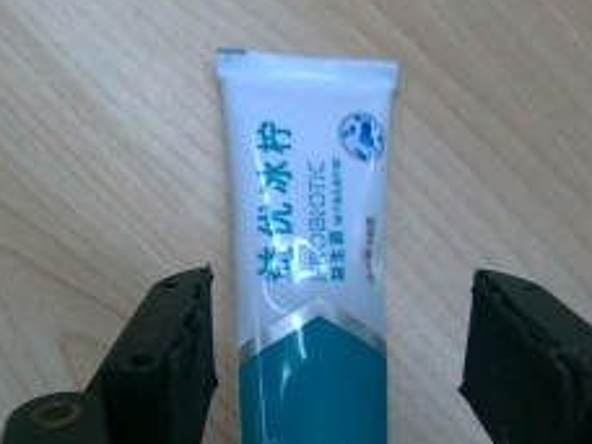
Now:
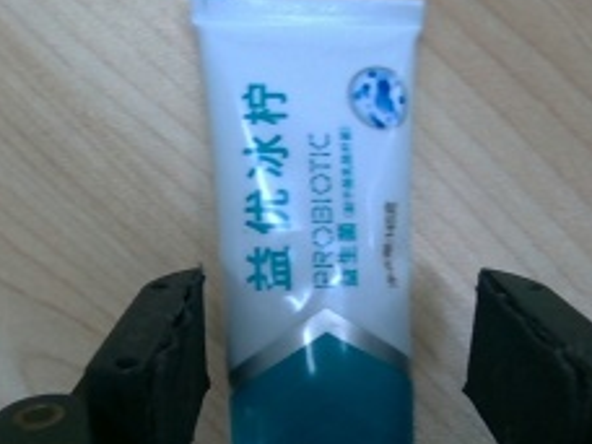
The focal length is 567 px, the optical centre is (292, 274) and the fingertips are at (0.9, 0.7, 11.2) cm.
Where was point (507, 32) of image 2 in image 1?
[462, 90]
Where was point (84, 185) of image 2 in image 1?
[122, 198]
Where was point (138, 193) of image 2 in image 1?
[167, 205]
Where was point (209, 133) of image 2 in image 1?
[226, 160]
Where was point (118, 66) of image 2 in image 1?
[155, 104]
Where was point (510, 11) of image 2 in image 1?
[464, 74]
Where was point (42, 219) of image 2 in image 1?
[86, 224]
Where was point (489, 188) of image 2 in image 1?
[448, 211]
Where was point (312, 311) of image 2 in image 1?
[308, 298]
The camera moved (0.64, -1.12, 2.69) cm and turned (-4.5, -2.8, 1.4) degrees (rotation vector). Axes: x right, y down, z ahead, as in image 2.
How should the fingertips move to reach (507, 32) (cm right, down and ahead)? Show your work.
In image 1: (462, 90)
Lens distortion: small
Without the rotation = (462, 90) rotated by (4.5, 2.8, -1.4) degrees = (493, 31)
Disparity in x = 493 - 507 = -14 px
Pixels from centre = 493 - 292 = 201 px
Depth = (focal length * move right - pixels from centre * move ahead) / disparity = (567 * 0.64 - 201 * 2.69) / (-14) = (362.88 - 540.69) / (-14) = -177.81 / (-14) = 12.7 cm
Right of the camera = (x - centre x) * depth / focal length = (507 - 292) * 12.7 / 567 = 4.8 cm
Down from the camera = (y - centre y) * depth / focal length = (32 - 274) * 12.7 / 567 = -5.4 cm
From the fingertips = (right, down, depth) - fingertips = (4.8, -5.4, 12.7) - (0.9, 0.7, 11.2) = (3.9, -6.1, 1.5) cm
Would closing now pinch that exact spot? no
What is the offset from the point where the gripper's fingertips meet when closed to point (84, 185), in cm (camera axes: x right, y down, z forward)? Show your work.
In image 1: (122, 198)
Lens distortion: small
Without the rotation = (122, 198) rotated by (4.5, 2.8, -1.4) degrees = (147, 157)
Disparity in x = 147 - 84 = 63 px
Pixels from centre = 147 - 292 = -145 px
Depth = (focal length * move right - pixels from centre * move ahead) / disparity = (567 * 0.64 - (-145) * 2.69) / 63 = (362.88 - (-390.05)) / 63 = 752.93 / 63 = 12.0 cm
Right of the camera = (x - centre x) * depth / focal length = (84 - 292) * 12.0 / 567 = -4.4 cm
Down from the camera = (y - centre y) * depth / focal length = (185 - 274) * 12.0 / 567 = -1.9 cm
From the fingertips = (right, down, depth) - fingertips = (-4.4, -1.9, 12.0) - (0.9, 0.7, 11.2) = (-5.3, -2.6, 0.8) cm
Would closing now pinch that exact spot? no
